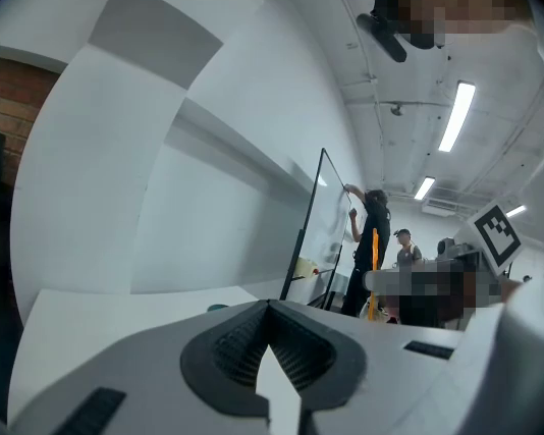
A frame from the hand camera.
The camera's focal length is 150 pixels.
[request] Is the gap between the camera and the surface at (240, 156) smaller than 0.42 m?
(a) Yes (b) No
[reply] b
[request] What's the camera's distance to the surface at (293, 161)?
(a) 1.01 m (b) 4.49 m (c) 0.48 m (d) 2.13 m
[reply] a
[request] Is the surface at (379, 151) farther from the camera than the surface at (370, 132), or is it the other way around?
(a) the surface at (370, 132) (b) the surface at (379, 151)
[reply] b
[request] So which is further, the surface at (389, 301) or the surface at (201, 301)?
(a) the surface at (389, 301) (b) the surface at (201, 301)
[reply] b
